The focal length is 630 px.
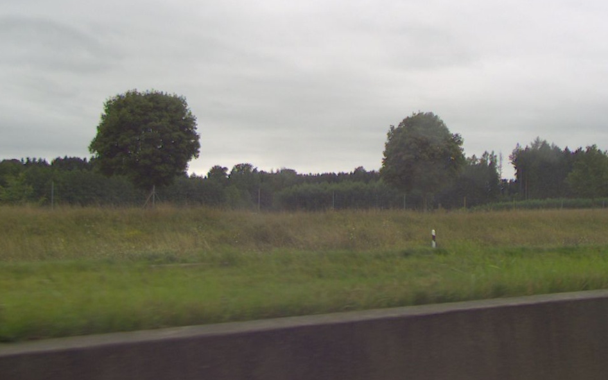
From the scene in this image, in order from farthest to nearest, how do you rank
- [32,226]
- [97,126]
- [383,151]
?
[383,151]
[97,126]
[32,226]

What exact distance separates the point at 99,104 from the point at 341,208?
1602cm

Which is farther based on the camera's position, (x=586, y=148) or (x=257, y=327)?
(x=586, y=148)

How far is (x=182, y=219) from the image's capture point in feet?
95.3

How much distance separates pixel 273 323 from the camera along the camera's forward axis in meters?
3.03

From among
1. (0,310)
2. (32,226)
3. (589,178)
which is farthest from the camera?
(589,178)

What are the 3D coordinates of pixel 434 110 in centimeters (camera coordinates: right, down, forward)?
(1009, -598, 4944)

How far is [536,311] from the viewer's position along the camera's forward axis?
3910 mm

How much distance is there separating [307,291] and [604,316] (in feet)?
6.67

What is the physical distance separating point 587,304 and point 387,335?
1.68m

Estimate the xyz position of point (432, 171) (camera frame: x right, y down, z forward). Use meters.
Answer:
(9.69, -1.37, 48.18)

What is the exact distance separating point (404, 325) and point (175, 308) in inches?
48.3

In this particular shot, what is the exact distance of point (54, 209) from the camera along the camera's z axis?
27348 mm

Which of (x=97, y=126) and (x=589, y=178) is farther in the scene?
(x=589, y=178)

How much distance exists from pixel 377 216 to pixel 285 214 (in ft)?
19.4

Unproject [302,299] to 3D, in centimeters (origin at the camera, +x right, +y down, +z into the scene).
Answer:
(-1, 55, 332)

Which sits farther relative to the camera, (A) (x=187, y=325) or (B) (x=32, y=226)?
(B) (x=32, y=226)

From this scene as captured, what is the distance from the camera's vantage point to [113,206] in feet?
92.6

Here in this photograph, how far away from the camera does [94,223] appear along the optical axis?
26777 mm

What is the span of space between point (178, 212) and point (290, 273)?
995 inches

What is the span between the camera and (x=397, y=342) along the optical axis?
131 inches

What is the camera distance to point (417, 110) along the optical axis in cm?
5024

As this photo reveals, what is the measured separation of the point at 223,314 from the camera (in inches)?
119
